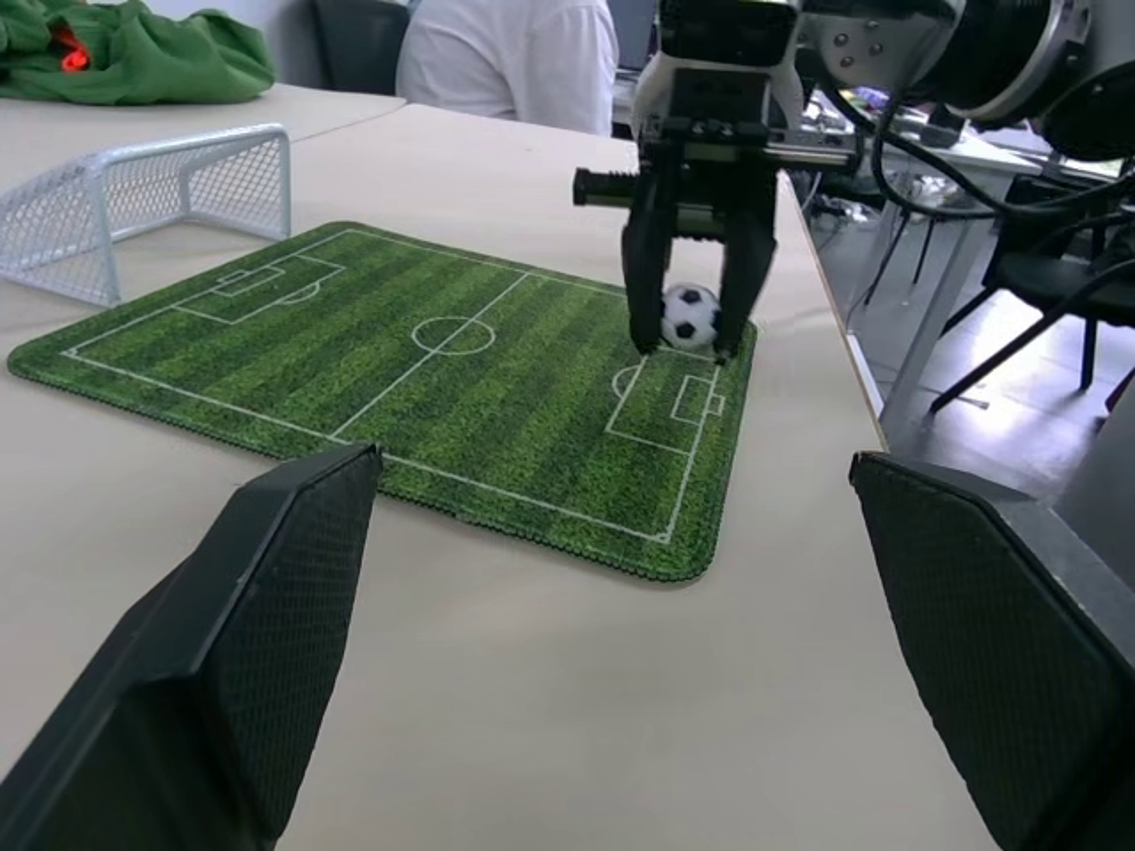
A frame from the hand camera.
Q1. Find which of the soccer ball and the white shirt lies farther from the camera.
A1. the white shirt

Q2. Determine whether the soccer ball is wider than 40 mm. True or false?
A2. false

